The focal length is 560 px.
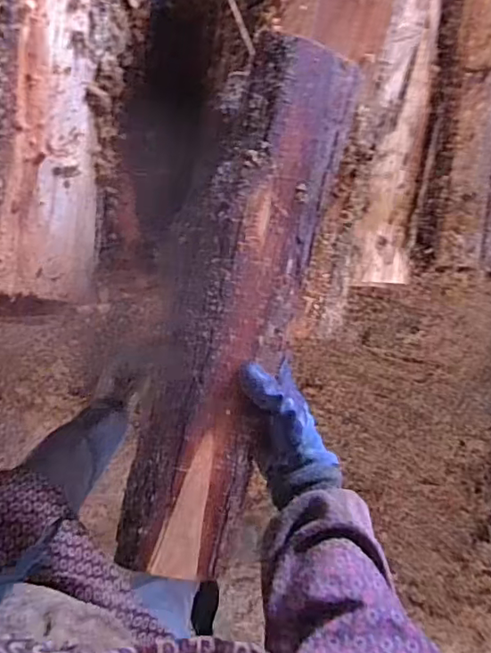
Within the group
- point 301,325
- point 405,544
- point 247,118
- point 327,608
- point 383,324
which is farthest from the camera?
point 405,544

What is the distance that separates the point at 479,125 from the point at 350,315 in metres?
0.55

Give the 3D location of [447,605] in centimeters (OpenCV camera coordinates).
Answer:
(51.6, 71.2, 145.9)

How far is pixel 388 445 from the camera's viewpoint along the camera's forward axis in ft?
4.41

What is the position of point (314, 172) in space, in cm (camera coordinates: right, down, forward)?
(6.3, -14.3, 51.9)

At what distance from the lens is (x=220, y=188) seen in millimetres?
503

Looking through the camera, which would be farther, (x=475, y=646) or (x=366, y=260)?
(x=475, y=646)

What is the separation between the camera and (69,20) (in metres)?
0.55

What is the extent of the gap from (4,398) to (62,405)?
0.12 metres

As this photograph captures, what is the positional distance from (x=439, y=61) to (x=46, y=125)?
1.797 feet

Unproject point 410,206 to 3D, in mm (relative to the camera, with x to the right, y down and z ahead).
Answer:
(235, -172, 805)

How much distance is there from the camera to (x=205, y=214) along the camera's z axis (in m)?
0.50

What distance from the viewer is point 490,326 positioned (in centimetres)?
131.6

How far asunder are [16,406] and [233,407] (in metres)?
0.83

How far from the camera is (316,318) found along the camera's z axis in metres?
0.66

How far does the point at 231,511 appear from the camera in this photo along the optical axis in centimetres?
52.7

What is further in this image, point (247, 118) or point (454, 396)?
point (454, 396)

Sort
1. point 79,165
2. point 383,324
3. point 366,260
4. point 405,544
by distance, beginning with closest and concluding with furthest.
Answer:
point 79,165 → point 366,260 → point 383,324 → point 405,544

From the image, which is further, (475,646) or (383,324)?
(475,646)

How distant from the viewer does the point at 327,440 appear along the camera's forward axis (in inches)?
51.97

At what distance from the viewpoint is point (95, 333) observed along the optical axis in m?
1.19

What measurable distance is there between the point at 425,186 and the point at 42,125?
52.6 centimetres

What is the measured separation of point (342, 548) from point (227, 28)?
522 millimetres
